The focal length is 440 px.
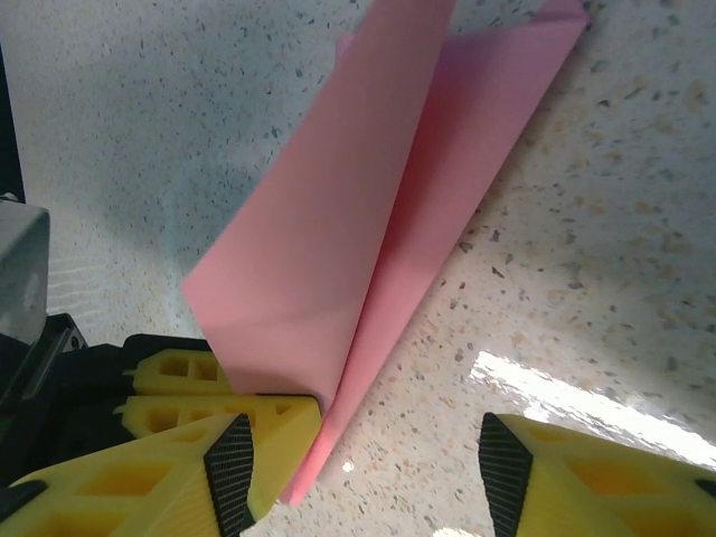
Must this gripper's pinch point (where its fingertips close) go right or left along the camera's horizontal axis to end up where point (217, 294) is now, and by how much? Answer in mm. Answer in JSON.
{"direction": "left", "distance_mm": 38}

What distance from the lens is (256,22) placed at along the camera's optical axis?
6.93 inches

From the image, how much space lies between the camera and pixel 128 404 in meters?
0.133

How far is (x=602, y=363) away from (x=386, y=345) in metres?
0.067

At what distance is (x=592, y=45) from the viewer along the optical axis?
3.82 inches

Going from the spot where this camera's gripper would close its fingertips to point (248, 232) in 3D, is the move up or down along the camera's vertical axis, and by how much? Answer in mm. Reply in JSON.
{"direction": "up", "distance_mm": 44}

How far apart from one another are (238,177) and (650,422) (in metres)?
0.180

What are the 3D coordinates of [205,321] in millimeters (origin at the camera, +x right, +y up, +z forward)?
(-43, -13, 120)

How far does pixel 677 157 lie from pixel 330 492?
0.597 feet

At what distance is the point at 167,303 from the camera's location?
28.9 centimetres

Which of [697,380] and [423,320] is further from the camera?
[423,320]

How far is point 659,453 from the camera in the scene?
0.335 feet

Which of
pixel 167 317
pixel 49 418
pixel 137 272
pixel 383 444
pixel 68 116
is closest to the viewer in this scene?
pixel 49 418

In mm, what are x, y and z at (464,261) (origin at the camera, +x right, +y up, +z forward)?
(31, 3, 129)

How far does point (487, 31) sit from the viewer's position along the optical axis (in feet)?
0.364

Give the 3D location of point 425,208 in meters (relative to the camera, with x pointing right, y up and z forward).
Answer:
(0.019, 0.019, 0.129)

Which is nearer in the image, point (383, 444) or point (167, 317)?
point (383, 444)

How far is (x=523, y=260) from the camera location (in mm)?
117

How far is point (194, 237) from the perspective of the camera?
246mm

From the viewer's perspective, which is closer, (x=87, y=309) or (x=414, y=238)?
(x=414, y=238)

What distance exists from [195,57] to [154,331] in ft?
0.629

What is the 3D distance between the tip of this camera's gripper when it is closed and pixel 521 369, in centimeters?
5.4

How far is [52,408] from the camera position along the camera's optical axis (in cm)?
12.9

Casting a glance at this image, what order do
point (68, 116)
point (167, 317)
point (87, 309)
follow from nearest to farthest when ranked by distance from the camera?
point (167, 317) → point (68, 116) → point (87, 309)

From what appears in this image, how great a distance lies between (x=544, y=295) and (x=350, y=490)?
0.124 metres

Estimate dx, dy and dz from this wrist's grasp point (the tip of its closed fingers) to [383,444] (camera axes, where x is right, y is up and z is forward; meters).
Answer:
(0.008, -0.031, 0.074)

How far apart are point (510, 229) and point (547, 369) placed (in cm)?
3.9
